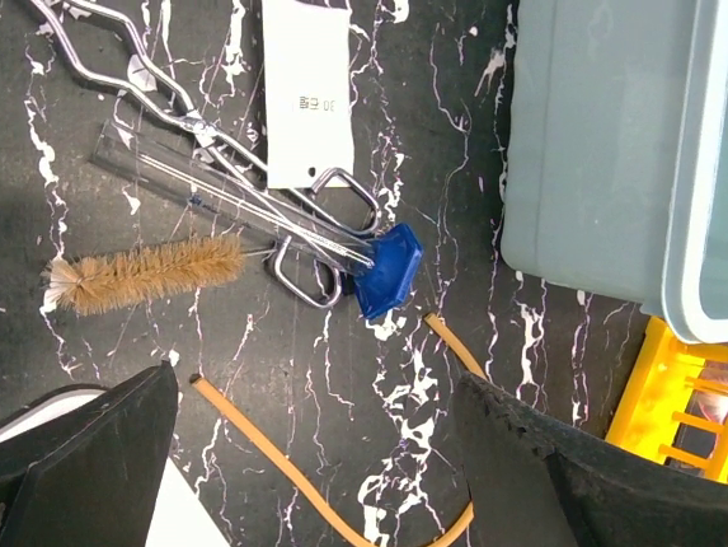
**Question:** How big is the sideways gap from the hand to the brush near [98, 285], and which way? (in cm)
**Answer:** left: 9.6

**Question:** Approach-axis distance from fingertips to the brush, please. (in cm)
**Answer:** 8.3

